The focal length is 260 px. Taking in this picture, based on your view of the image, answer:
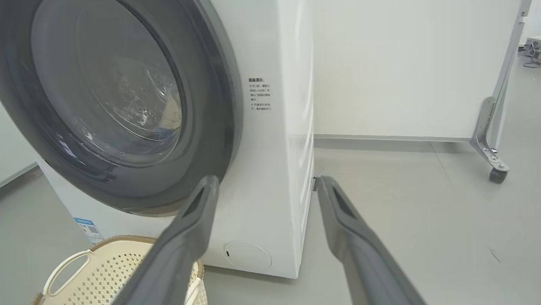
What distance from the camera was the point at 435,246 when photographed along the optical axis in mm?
611

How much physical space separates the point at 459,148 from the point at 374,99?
16.62 inches

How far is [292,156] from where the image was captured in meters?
0.41

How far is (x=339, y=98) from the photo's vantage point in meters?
0.95

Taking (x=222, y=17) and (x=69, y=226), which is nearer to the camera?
(x=222, y=17)

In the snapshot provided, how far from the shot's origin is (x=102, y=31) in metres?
0.41

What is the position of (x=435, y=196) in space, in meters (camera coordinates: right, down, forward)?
(0.503, 0.135, 0.781)

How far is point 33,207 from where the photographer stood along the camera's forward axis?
0.88 m

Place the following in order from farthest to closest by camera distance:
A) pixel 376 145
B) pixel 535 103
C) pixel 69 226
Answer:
pixel 535 103 > pixel 376 145 > pixel 69 226

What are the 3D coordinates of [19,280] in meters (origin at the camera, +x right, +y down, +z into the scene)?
(-0.667, 0.337, 0.583)

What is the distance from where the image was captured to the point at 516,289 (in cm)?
49.4

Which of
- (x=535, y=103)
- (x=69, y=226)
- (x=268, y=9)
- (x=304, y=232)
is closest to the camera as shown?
(x=268, y=9)

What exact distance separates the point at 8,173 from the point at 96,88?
83.1 cm

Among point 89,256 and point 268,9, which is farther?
point 89,256

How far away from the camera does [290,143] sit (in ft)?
1.29

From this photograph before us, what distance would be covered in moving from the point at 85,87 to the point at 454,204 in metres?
0.97

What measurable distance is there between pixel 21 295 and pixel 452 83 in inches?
54.14

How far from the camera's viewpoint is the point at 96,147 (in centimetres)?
49.1

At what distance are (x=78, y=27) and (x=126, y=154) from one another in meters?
0.22

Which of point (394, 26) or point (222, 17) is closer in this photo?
point (222, 17)

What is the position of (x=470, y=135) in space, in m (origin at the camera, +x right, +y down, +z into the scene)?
(0.702, -0.059, 0.918)

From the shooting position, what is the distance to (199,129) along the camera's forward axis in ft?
1.23

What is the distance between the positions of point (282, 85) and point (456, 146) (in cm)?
99.2
